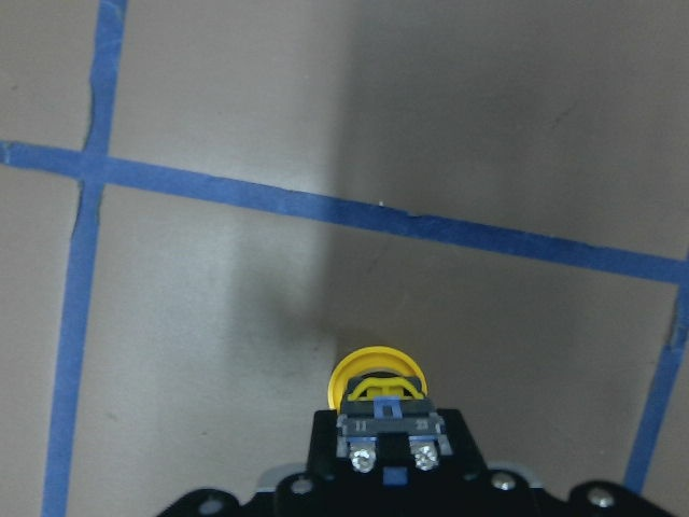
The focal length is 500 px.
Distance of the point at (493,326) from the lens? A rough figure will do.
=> 21 cm.
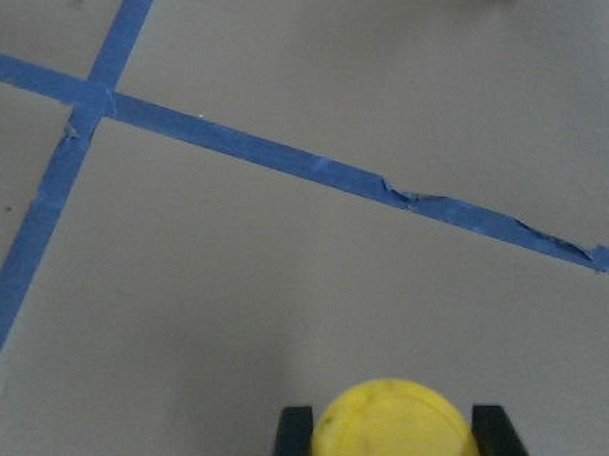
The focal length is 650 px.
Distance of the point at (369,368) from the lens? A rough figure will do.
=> 21 cm.
